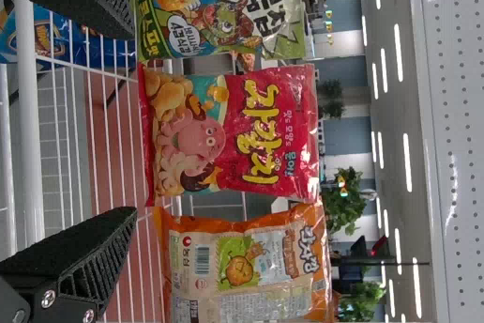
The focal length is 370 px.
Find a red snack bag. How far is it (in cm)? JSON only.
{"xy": [220, 132], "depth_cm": 43.4}
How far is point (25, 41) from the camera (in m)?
0.28
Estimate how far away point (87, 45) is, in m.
0.45
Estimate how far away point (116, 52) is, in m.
0.48
